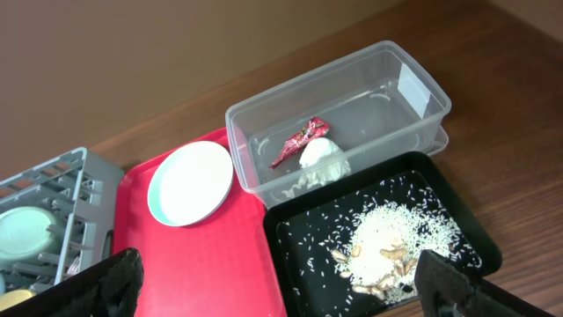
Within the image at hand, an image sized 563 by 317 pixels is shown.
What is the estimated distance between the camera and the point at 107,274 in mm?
76

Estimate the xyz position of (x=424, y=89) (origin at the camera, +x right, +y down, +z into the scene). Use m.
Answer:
(0.220, -0.103, 0.429)

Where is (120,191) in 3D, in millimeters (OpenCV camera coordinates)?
(-337, 72, 602)

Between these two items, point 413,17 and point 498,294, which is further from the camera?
point 413,17

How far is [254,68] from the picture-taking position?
71.1cm

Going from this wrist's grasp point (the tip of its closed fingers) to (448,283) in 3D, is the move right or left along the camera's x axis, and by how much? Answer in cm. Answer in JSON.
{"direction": "right", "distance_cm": 4.6}

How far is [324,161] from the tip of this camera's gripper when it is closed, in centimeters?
31.3

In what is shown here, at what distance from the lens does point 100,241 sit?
515 mm

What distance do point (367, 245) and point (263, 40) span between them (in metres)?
0.499

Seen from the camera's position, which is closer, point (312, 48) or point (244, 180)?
point (244, 180)

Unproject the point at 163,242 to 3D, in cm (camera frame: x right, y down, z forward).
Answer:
(-21.0, 15.4, 51.7)

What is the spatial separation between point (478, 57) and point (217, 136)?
1.744 feet

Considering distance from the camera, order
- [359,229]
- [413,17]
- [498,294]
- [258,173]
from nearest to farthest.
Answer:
[498,294], [359,229], [258,173], [413,17]

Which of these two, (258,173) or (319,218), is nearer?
(319,218)

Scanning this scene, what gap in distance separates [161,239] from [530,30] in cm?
79.1

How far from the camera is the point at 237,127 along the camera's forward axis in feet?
1.684

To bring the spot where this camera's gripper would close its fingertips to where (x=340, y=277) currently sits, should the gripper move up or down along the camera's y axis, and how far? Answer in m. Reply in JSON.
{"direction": "down", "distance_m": 0.134}

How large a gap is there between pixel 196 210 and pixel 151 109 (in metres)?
0.333

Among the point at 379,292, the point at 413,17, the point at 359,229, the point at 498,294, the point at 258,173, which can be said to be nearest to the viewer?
the point at 498,294

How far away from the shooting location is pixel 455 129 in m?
0.470

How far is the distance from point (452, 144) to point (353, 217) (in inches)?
7.89

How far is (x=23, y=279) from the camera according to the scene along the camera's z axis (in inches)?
20.13

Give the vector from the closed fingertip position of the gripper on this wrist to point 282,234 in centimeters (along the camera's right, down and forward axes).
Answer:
(0.6, 8.8, 36.3)

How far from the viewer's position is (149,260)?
1.663ft

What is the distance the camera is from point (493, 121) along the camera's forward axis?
1.504ft

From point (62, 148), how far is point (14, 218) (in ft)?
0.882

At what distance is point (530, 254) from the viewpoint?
1.154 feet
